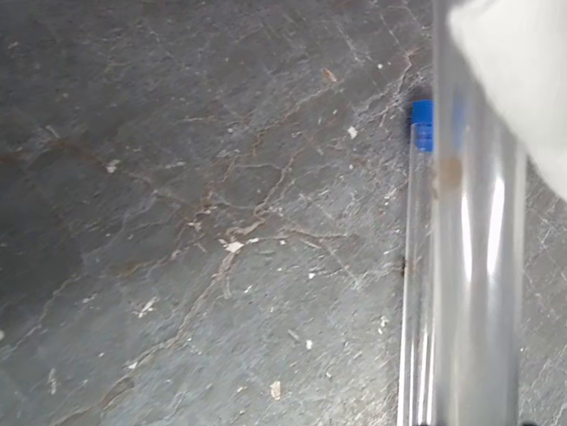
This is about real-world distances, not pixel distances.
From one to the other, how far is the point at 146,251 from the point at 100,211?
0.02 metres

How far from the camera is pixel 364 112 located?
230 mm

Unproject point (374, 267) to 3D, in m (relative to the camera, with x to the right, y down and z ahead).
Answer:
(0.040, 0.022, 0.229)

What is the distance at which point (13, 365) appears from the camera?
8.09 inches

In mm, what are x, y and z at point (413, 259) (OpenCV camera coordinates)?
(58, 20, 233)

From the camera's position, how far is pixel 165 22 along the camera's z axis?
0.707ft

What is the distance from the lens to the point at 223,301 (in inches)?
8.58

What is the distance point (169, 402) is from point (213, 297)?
35 mm

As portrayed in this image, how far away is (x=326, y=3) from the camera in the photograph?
228mm

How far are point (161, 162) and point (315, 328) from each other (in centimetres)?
8.4

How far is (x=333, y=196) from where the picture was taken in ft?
0.74

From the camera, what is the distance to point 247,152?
0.22 metres

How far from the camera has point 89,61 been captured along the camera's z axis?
0.21m

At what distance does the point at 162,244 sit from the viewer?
0.703 feet

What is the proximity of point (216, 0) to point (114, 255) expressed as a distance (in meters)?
0.10

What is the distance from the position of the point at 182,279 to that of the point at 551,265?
17.4cm

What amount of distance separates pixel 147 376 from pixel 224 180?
6.8cm

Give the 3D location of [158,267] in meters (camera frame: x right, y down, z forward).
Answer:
(-0.040, 0.017, 0.214)
